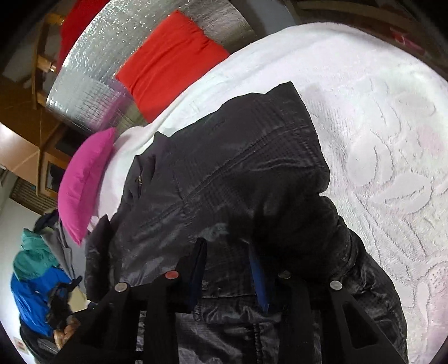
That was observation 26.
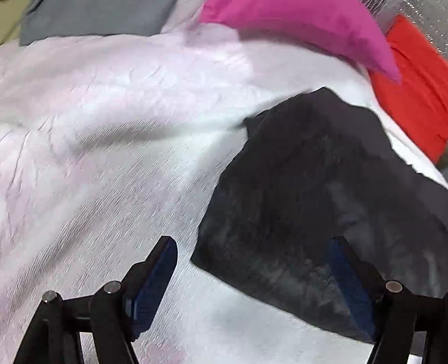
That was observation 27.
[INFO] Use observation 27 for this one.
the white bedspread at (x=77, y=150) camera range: 7 in
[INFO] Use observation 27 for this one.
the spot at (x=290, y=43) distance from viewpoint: 14 in
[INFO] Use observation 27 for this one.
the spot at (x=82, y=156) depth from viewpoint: 7 in
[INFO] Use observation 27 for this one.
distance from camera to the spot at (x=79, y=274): 6 in
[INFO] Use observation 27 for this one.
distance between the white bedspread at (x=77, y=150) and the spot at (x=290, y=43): 15 in
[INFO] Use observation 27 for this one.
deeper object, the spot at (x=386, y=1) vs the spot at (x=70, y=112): the spot at (x=386, y=1)
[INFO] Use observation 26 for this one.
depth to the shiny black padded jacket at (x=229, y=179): 6 in
